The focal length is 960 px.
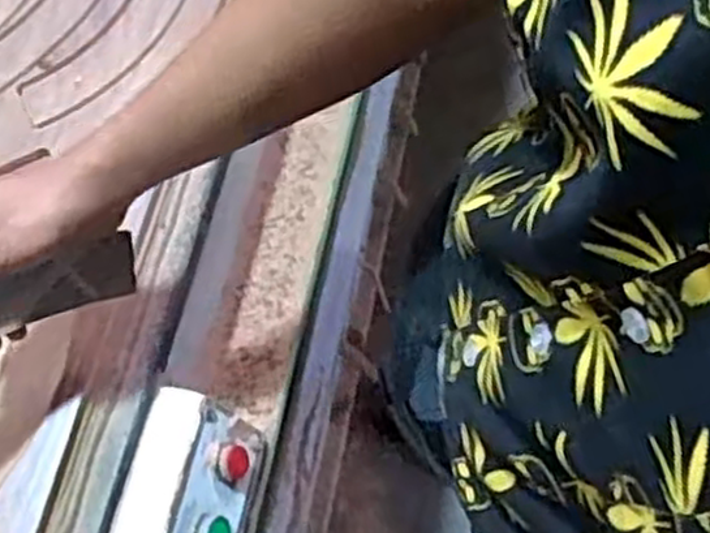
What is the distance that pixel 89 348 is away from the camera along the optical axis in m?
0.703

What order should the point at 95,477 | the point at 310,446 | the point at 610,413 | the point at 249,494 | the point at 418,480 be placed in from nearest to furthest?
1. the point at 610,413
2. the point at 95,477
3. the point at 249,494
4. the point at 310,446
5. the point at 418,480

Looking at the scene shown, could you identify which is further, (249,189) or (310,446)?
(310,446)

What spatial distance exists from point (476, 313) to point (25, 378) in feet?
1.190

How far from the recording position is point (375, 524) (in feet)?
4.958

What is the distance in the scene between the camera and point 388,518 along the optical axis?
151.9cm

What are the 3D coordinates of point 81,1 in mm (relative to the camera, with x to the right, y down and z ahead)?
(-246, -238, 841)

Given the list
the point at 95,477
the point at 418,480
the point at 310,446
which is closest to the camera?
the point at 95,477

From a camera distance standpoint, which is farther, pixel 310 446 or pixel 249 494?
pixel 310 446

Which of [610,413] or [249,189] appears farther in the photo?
[249,189]

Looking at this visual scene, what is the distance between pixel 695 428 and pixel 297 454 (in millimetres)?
757

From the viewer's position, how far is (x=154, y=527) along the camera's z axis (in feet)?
2.228

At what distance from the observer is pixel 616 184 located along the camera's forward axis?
0.312 metres

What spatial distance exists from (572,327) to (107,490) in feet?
1.364

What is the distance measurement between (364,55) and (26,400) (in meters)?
0.353

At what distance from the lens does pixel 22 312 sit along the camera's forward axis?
0.609 meters

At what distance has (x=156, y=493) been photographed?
0.689m

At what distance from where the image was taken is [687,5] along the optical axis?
26.7cm

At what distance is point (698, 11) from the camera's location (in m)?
0.261

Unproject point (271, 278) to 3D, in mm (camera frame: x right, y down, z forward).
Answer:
(-77, 11, 879)

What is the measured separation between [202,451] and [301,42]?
32.4 cm

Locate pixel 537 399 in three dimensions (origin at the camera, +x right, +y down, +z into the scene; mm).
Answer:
(78, 57, 423)

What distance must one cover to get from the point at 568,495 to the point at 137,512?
35.4 cm
